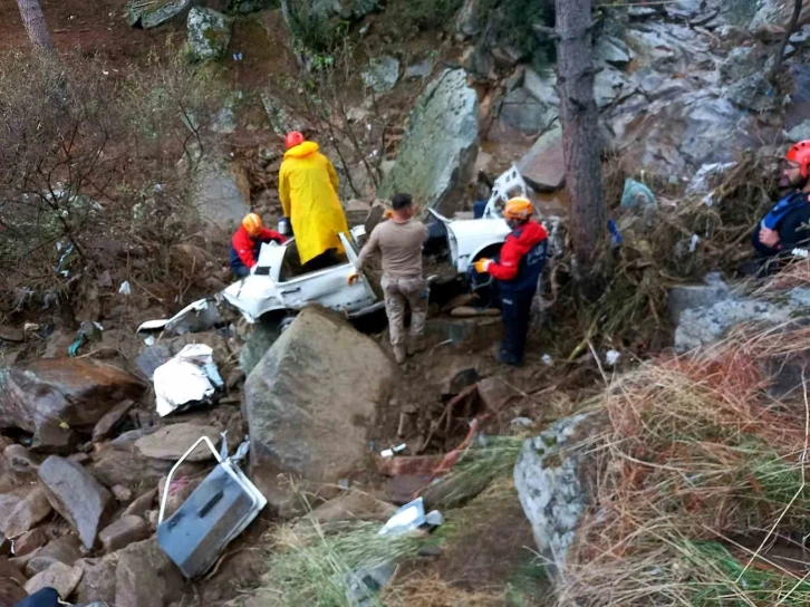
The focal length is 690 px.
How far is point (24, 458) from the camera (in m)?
6.72
